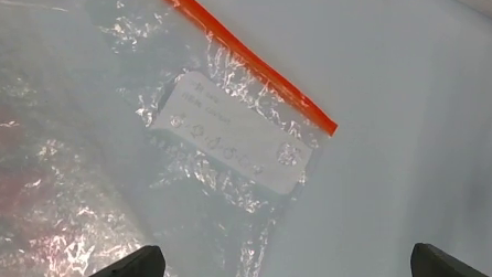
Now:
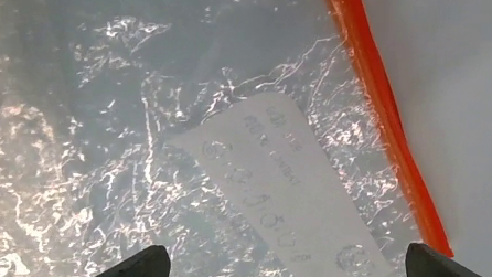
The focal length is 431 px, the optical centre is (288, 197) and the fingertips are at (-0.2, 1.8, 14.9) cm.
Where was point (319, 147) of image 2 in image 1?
[227, 94]
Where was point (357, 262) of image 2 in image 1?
[291, 154]
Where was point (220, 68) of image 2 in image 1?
[157, 73]
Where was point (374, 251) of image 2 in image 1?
[295, 141]
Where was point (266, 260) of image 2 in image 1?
[241, 181]
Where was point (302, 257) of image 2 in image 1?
[259, 169]
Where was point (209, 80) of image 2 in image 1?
[155, 81]
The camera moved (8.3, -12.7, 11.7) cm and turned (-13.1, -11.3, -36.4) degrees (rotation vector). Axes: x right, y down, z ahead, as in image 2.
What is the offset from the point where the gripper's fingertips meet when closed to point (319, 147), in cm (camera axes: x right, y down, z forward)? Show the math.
Match in image 1: (227, 94)
Lens distortion: small
Corrected for the turn = (227, 94) rotated by (13.1, 11.3, 36.4) degrees = (418, -4)
Disparity in y = -4 − 147 = -151 px
Pixels from centre = -4 − 197 = -201 px
Depth = (focal length × move down − pixels from centre × move ahead) / disparity = (431 × (-12.7) − (-201) × 11.7) / (-151) = (-5473.7 − (-2351.7)) / (-151) = -3122 / (-151) = 20.7 cm
Right of the camera = (x − centre x) × depth / focal length = (319 − 288) × 20.7 / 431 = 1.5 cm
Down from the camera = (y − centre y) × depth / focal length = (147 − 197) × 20.7 / 431 = -2.4 cm
From the fingertips = (right, down, depth) − fingertips = (1.5, -2.4, 20.7) − (-0.2, 1.8, 14.9) = (1.7, -4.2, 5.8) cm
Is that point where the fingertips would close? no
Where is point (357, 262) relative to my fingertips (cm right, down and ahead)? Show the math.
Match in image 1: (291, 154)
Lens distortion: small
Corrected for the turn = (291, 154) rotated by (13.1, 11.3, 36.4) degrees = (433, 93)
Disparity in y = 93 − 262 = -169 px
Pixels from centre = 93 − 197 = -104 px
Depth = (focal length × move down − pixels from centre × move ahead) / disparity = (431 × (-12.7) − (-104) × 11.7) / (-169) = (-5473.7 − (-1216.8)) / (-169) = -4256.9 / (-169) = 25.2 cm
Right of the camera = (x − centre x) × depth / focal length = (357 − 288) × 25.2 / 431 = 4.0 cm
Down from the camera = (y − centre y) × depth / focal length = (262 − 197) × 25.2 / 431 = 3.8 cm
From the fingertips = (right, down, depth) − fingertips = (4.0, 3.8, 25.2) − (-0.2, 1.8, 14.9) = (4.2, 2.0, 10.3) cm
Is that point where the fingertips would close? no
